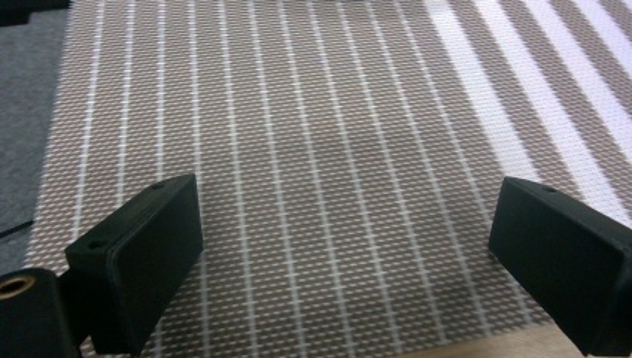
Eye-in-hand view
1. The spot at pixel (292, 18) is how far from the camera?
approximately 13.9 centimeters
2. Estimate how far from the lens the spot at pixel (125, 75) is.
approximately 12.5 centimeters
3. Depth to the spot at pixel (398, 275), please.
approximately 9.5 centimeters
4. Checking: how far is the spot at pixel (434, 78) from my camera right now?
approximately 12.6 centimeters
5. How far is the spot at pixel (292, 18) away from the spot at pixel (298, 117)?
approximately 5.2 centimeters
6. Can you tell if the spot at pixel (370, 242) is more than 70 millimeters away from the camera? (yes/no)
yes
